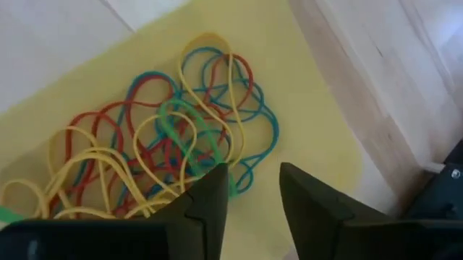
**If I'm the end effector, what's the offset to the bin at pixel (x=304, y=86) from my fingertips?**
0.048 m right, 0.022 m up and 0.099 m forward

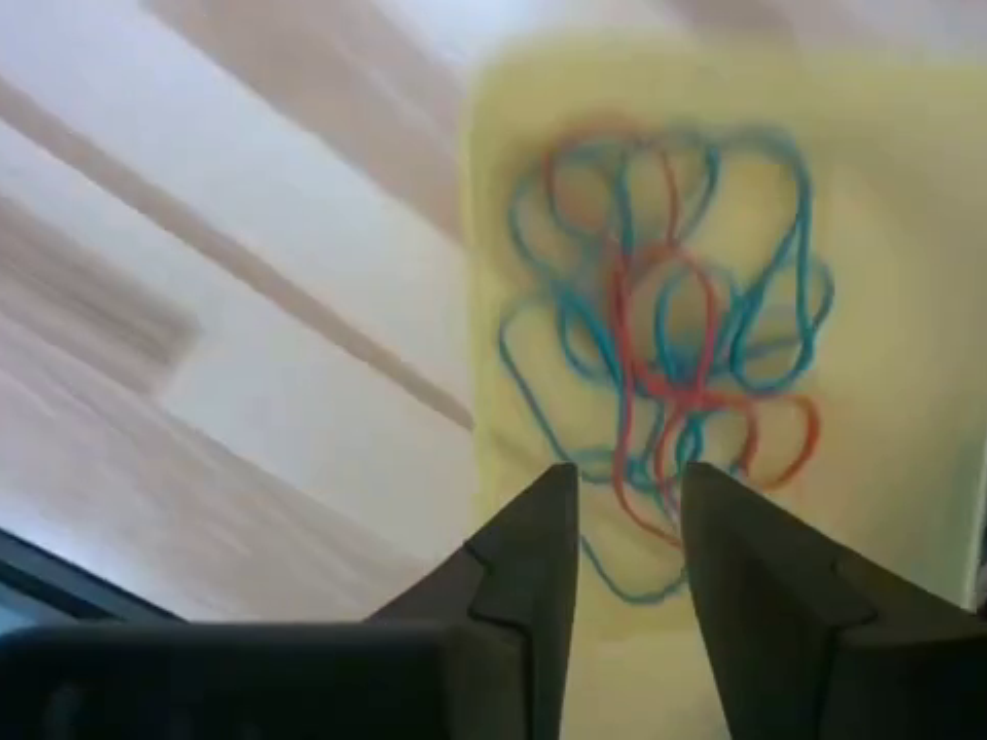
**If I'm the end effector, what's the offset to the bin at pixel (x=936, y=245) from my fingertips?**
0.113 m right, 0.018 m up and 0.129 m forward

